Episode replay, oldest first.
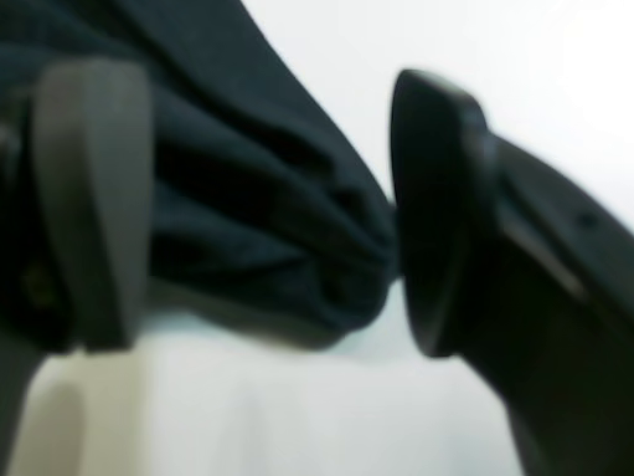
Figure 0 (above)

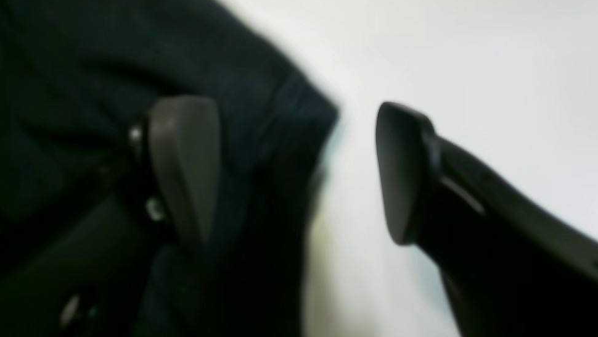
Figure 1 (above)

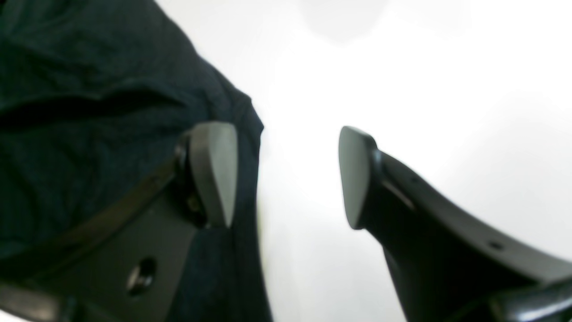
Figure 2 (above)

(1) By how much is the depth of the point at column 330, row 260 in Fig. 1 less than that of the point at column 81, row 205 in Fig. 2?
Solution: 4.0 cm
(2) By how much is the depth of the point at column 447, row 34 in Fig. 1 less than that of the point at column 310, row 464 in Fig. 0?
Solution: 2.9 cm
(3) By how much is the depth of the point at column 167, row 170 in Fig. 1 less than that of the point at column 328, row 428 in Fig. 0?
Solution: 9.9 cm
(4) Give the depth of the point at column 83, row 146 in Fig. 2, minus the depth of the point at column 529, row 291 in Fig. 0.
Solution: 9.6 cm
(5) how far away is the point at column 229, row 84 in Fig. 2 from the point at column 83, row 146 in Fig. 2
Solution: about 11.3 cm
